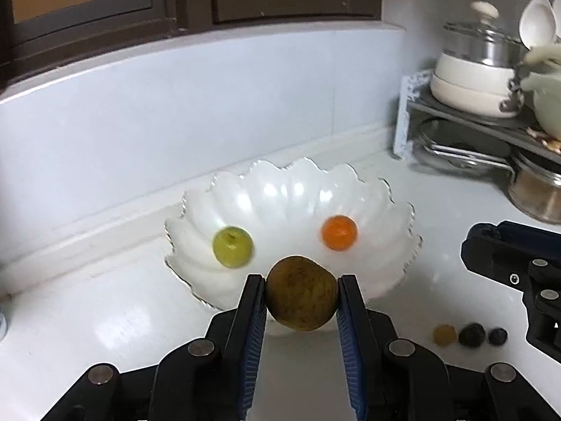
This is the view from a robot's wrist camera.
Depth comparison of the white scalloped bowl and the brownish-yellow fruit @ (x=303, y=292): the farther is the white scalloped bowl.
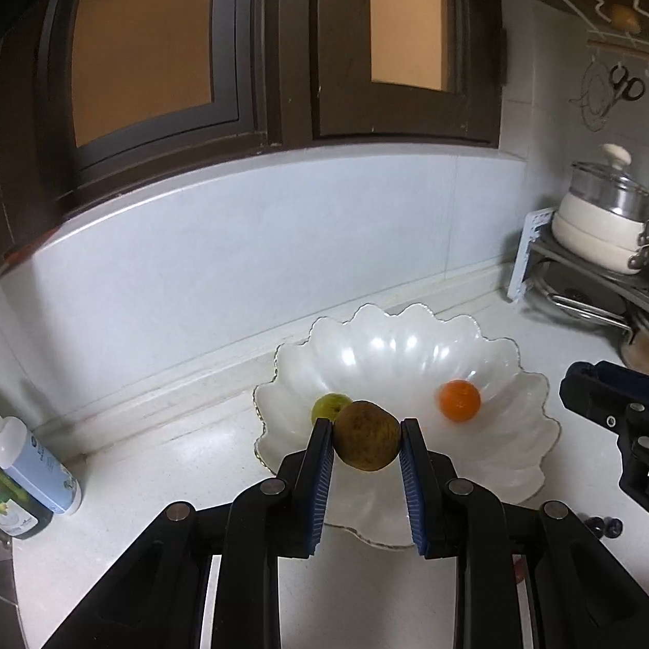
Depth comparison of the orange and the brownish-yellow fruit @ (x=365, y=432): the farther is the orange.
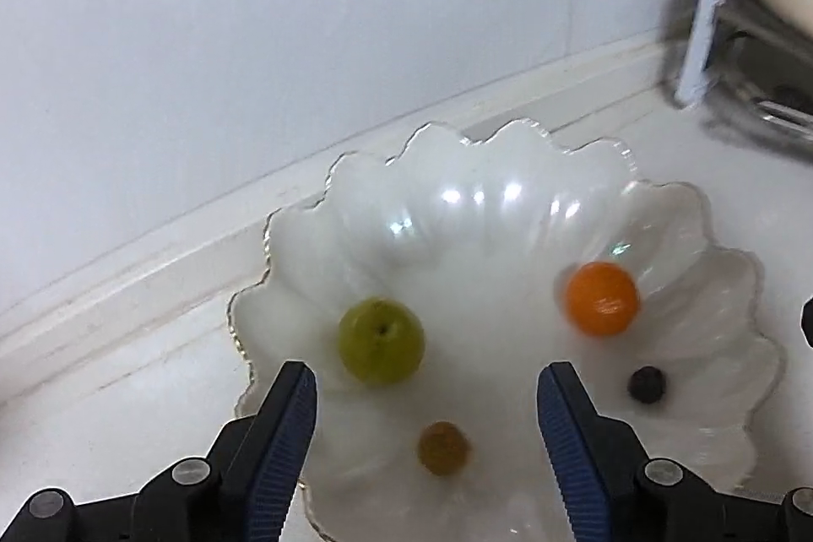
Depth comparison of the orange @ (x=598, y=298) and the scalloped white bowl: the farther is the scalloped white bowl.
